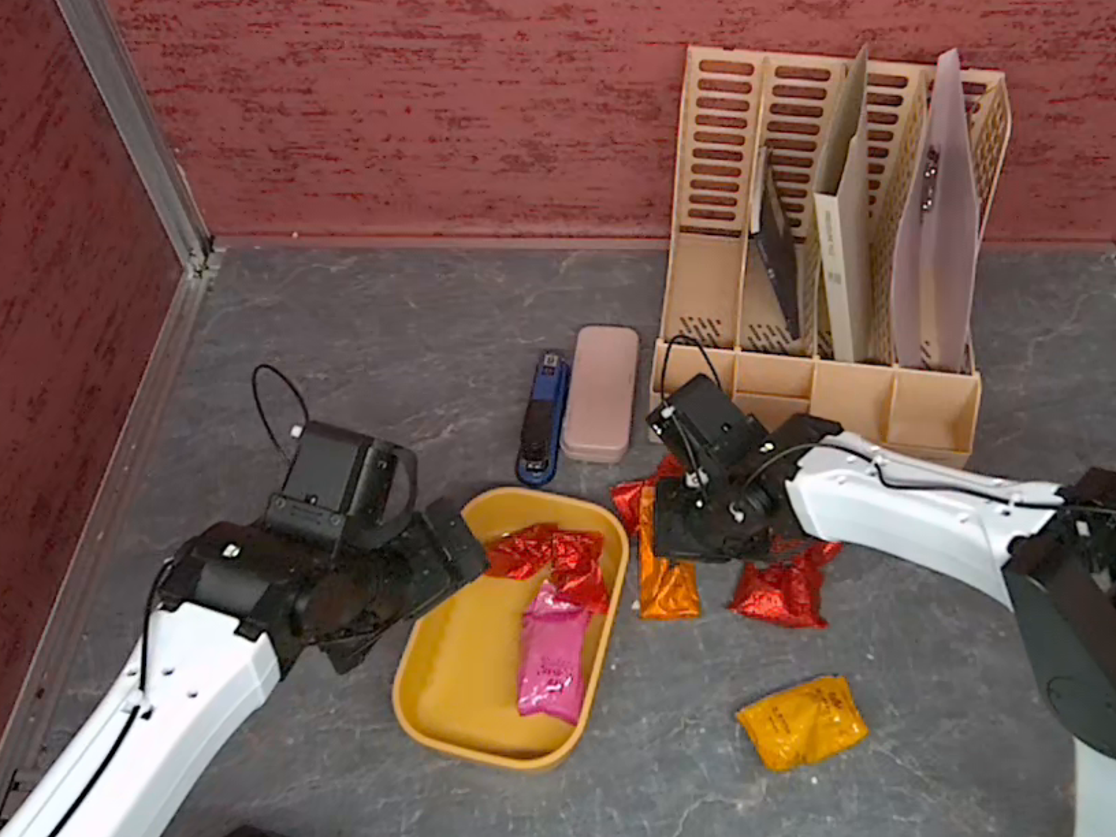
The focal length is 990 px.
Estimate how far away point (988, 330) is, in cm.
115.9
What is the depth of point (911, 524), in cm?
59.4
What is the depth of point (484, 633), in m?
0.908
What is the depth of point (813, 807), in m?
0.826
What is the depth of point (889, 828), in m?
0.817
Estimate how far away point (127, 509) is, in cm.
102.4
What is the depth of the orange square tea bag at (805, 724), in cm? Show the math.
Opposite edges: (753, 743), (857, 705)
Actual size: about 9.5 cm
Size in pixels = sqrt((857 - 753)^2 + (743 - 705)^2) = 111 px
Distance from the camera = focal length * actual size / size in pixels = 990 * 9.5 / 111 = 84.7 cm
